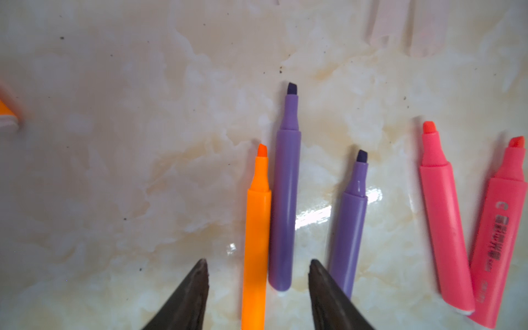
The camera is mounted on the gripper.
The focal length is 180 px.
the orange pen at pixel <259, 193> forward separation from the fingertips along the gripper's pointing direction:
1.1 inches
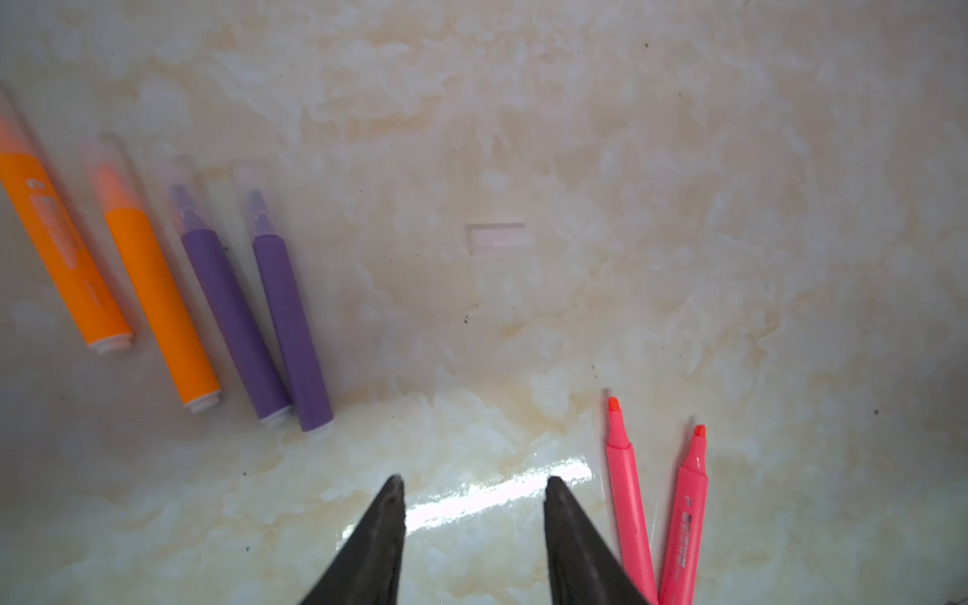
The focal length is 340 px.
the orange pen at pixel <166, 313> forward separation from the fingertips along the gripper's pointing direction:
3.1 inches
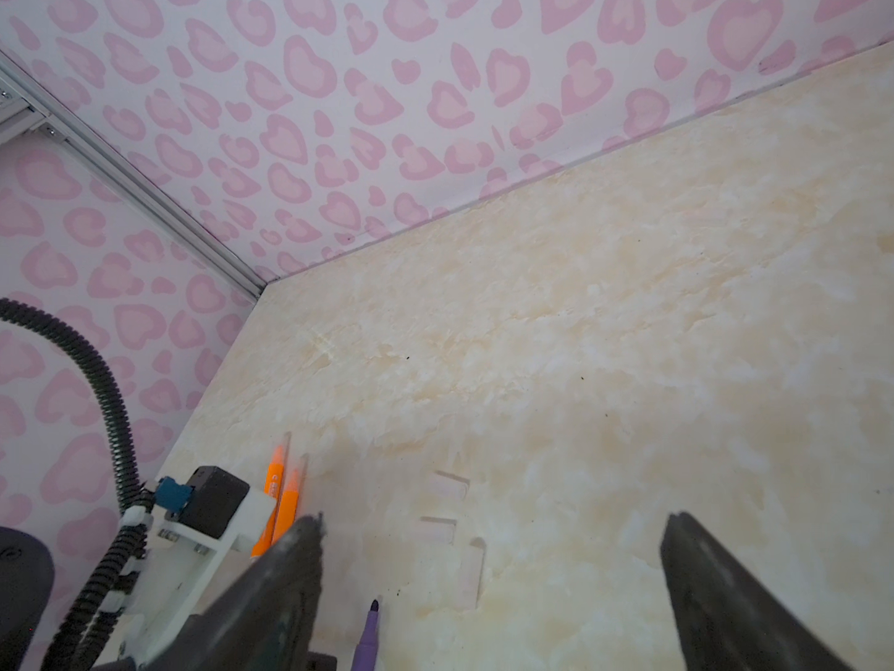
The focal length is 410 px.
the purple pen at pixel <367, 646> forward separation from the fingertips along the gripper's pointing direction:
4.0 inches
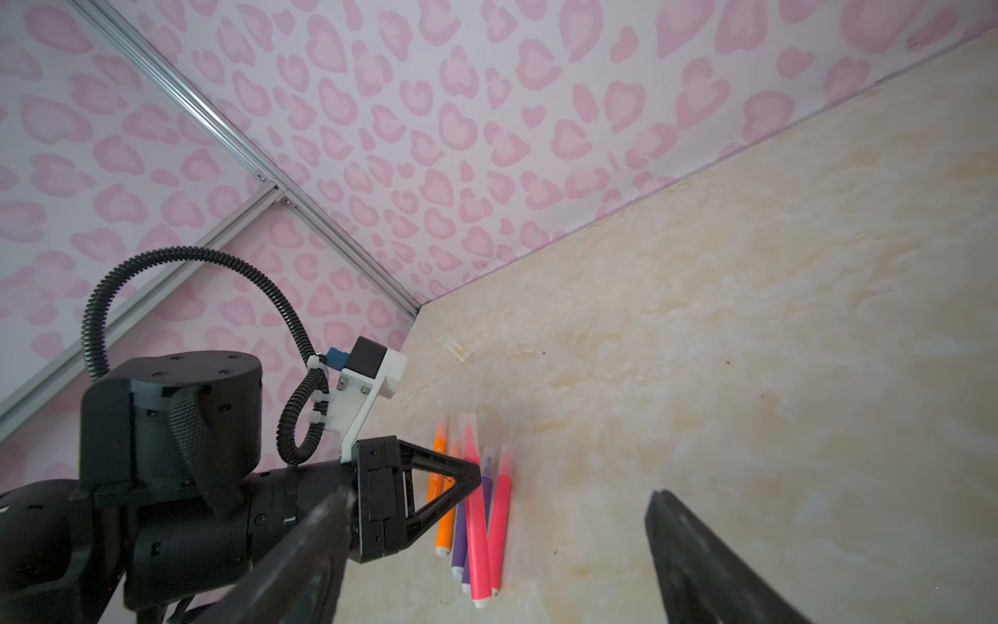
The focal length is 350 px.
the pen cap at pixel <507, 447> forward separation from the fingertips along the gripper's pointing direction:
9.3 inches
